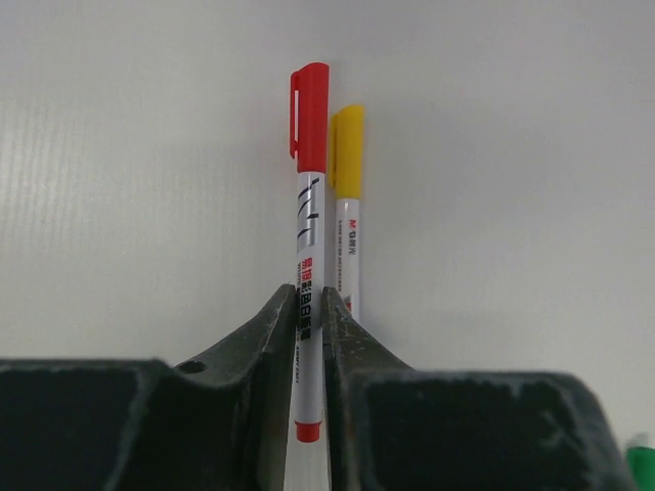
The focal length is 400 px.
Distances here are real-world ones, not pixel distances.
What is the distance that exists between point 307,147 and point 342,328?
0.08 meters

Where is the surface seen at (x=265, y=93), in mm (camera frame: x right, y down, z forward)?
(-26, -68, 174)

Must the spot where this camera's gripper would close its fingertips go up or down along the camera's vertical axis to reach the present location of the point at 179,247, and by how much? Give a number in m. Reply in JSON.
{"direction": "up", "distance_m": 0.019}

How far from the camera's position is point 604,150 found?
21.8 centimetres

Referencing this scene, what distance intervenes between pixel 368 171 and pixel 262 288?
71mm

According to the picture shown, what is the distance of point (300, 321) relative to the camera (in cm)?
15.1

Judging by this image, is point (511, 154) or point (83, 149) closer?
point (83, 149)

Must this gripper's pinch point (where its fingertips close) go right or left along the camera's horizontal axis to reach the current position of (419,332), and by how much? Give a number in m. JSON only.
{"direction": "right", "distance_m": 0.042}

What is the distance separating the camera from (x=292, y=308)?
0.13 metres

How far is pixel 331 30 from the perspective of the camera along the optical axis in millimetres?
184

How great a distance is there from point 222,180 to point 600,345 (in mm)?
209

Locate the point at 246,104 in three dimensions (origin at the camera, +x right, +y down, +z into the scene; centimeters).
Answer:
(-3.5, -6.2, 17.2)

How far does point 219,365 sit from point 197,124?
0.12 meters

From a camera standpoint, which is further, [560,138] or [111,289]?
[560,138]

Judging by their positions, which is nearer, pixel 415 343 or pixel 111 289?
pixel 111 289

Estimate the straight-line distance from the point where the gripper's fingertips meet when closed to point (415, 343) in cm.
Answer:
5.8

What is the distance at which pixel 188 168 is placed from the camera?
16.5cm

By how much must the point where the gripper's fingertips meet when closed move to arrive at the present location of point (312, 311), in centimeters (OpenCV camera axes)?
(-0.6, 0.5, 0.2)

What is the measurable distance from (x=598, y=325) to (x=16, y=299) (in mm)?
268

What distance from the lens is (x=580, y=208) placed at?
21.2 cm

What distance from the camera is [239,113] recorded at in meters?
0.17

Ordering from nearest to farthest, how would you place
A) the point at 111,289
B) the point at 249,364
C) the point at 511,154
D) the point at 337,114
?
the point at 249,364
the point at 111,289
the point at 337,114
the point at 511,154

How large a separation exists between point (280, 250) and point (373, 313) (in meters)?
0.05

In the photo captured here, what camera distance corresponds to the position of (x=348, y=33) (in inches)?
7.30

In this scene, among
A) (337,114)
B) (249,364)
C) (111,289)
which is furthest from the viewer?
(337,114)

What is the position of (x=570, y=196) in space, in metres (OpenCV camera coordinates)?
(0.130, -0.027, 0.211)

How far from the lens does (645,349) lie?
21.7 centimetres
